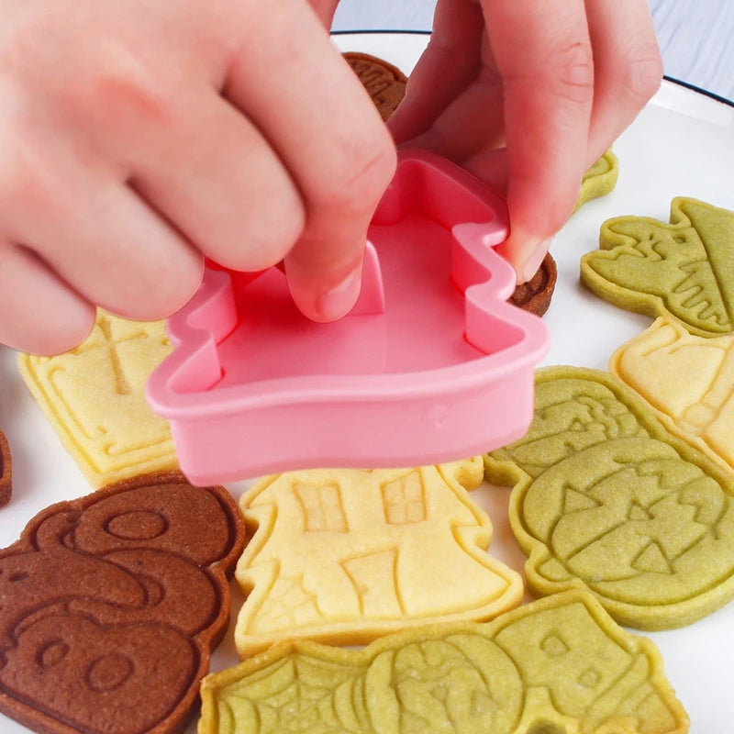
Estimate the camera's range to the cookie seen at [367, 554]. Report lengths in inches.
10.3in
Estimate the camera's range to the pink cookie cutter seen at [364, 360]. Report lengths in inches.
8.5in
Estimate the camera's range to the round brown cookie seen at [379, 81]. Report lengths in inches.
15.2in
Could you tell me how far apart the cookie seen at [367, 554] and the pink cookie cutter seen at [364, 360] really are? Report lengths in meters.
0.059m
